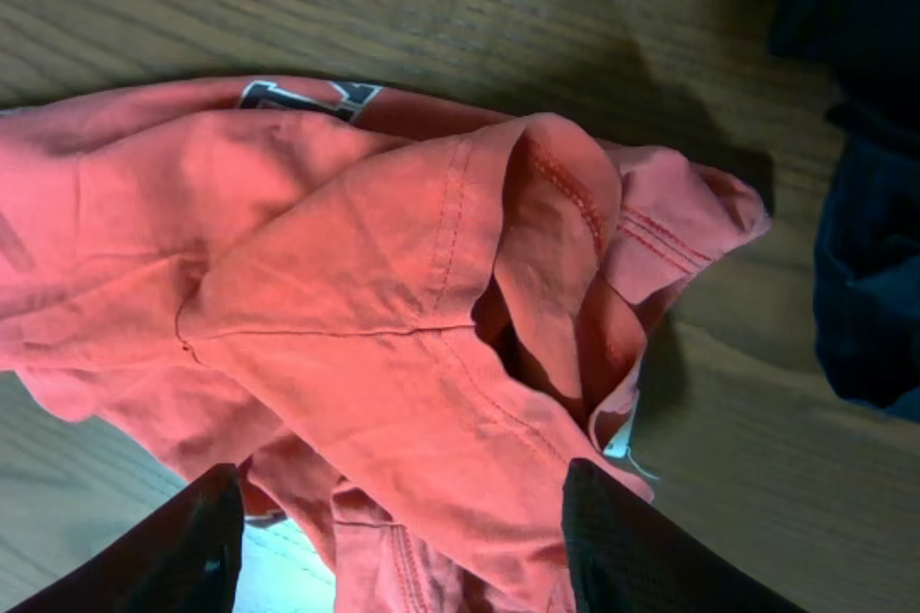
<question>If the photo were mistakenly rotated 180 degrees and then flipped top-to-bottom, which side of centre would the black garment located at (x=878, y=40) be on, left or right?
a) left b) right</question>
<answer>a</answer>
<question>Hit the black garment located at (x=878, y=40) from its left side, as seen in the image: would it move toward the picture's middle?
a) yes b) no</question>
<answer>b</answer>
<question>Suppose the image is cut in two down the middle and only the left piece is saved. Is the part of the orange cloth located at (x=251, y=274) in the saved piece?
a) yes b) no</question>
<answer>a</answer>
